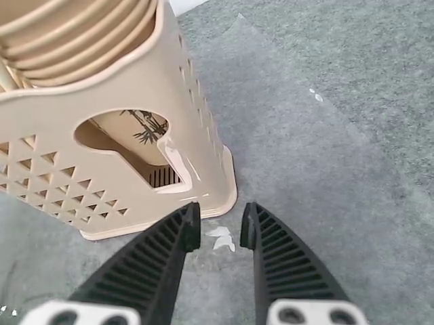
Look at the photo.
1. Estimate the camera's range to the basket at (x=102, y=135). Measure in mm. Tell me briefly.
Depth: 174 mm.
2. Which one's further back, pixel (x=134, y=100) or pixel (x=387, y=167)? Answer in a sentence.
That would be pixel (x=387, y=167).
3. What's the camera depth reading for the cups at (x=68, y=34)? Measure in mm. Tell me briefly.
Looks like 112 mm.
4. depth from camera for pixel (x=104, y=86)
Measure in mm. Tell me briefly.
Somewhere near 130 mm.
